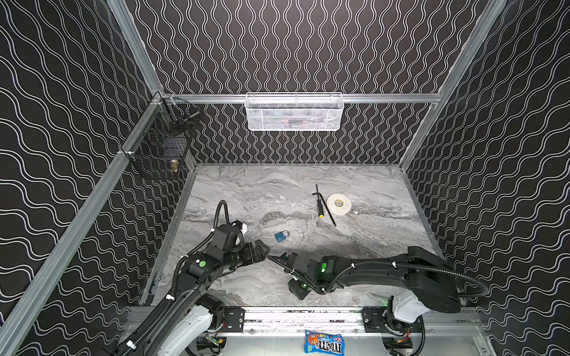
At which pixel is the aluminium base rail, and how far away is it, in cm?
(256, 321), 76.8 cm
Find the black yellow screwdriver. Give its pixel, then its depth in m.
(319, 209), 1.021 m
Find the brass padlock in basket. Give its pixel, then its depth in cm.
(174, 162), 82.5 cm
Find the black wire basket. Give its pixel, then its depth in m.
(157, 150), 0.944 m
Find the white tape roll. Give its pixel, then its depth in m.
(340, 204), 1.060 m
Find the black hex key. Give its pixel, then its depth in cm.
(318, 193), 109.5 cm
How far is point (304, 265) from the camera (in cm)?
62.9
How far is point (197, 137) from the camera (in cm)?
112.9
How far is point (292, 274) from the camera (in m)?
0.625
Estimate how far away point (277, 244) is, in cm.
93.8
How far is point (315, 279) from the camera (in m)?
0.620
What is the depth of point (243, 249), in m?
0.694
